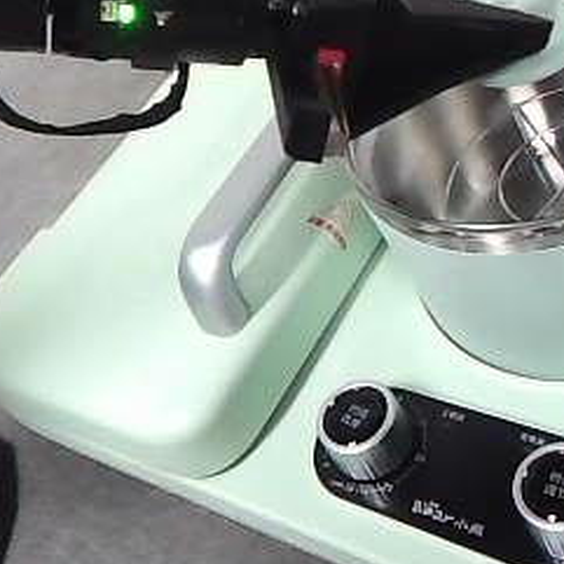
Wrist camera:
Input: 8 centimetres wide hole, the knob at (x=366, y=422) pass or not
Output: Yes
